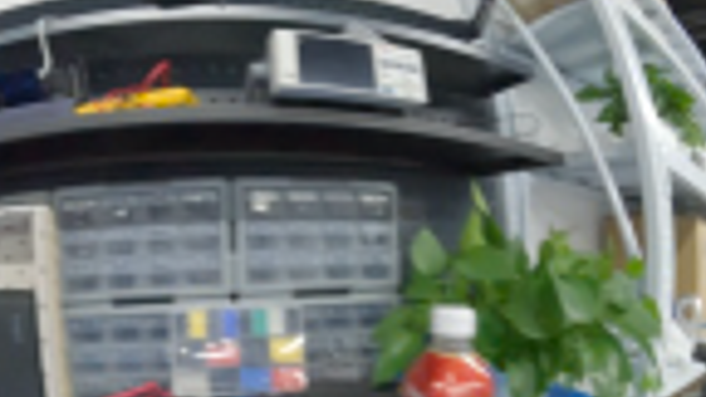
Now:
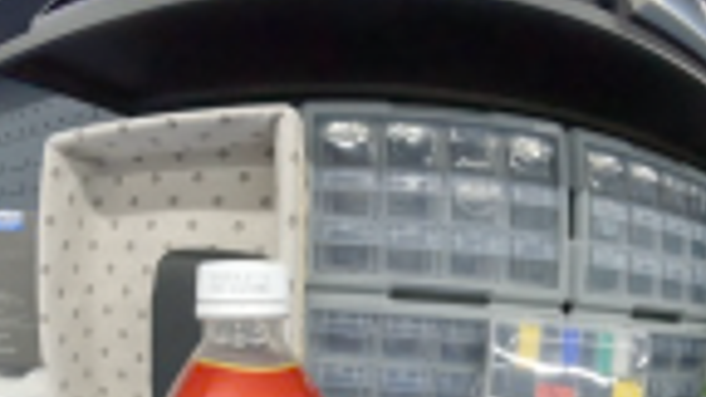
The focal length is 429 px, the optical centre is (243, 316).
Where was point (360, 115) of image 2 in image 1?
[87, 194]
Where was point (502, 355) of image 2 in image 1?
[180, 332]
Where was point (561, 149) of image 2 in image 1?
[223, 195]
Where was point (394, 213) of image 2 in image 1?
[109, 253]
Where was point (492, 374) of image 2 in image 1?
[175, 345]
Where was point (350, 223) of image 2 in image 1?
[84, 263]
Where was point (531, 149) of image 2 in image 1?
[198, 199]
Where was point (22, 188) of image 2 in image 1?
out of view
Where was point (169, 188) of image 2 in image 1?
out of view
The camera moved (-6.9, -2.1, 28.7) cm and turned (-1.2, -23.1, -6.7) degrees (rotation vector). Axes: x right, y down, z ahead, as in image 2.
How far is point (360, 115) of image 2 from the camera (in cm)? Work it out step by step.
Match in image 1: (87, 194)
Lens distortion: too large to triangulate
Estimated depth ≈ 36.6 cm
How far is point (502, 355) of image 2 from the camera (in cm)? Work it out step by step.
Match in image 1: (180, 332)
Lens distortion: too large to triangulate
Estimated depth ≈ 32.2 cm
